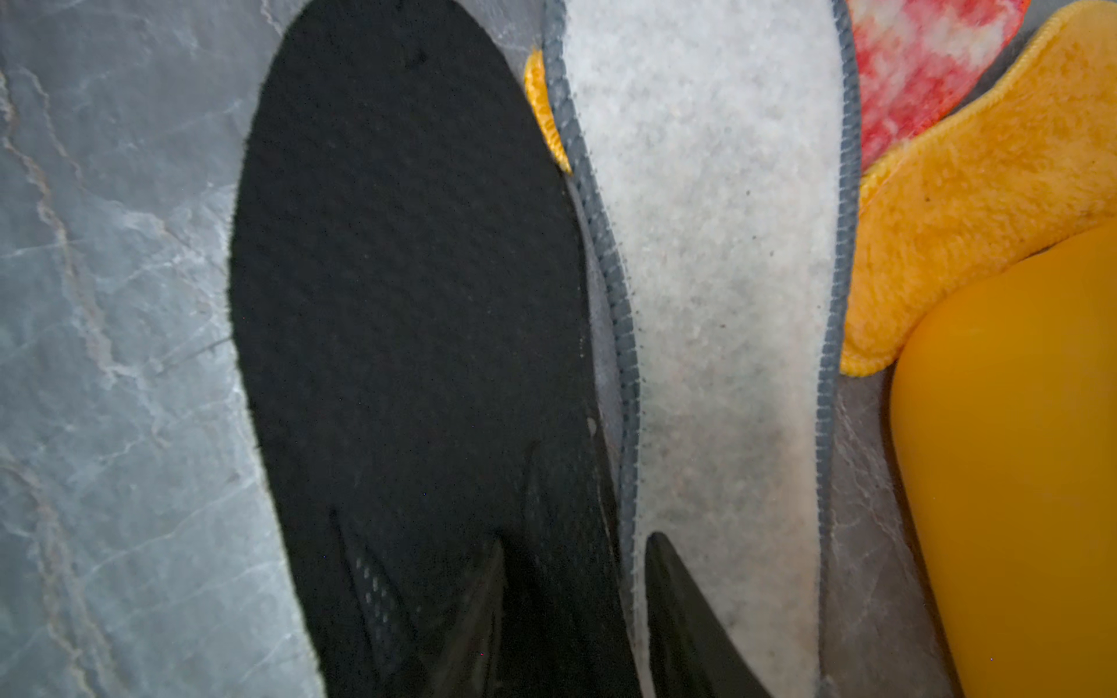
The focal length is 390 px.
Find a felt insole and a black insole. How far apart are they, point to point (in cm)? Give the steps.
Felt insole: at (704, 100), depth ≈ 10.0 cm
Black insole: at (409, 280), depth ≈ 9.3 cm
Gap across the image ≈ 8.4 cm
Depth gap = 10.0 - 9.3 = 0.7 cm
Distance = √(gap across the image² + depth gap²) = √(8.4² + 0.7²) = 8.4 cm
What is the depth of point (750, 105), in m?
0.102
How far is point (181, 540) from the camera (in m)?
0.086
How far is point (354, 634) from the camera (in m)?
0.086
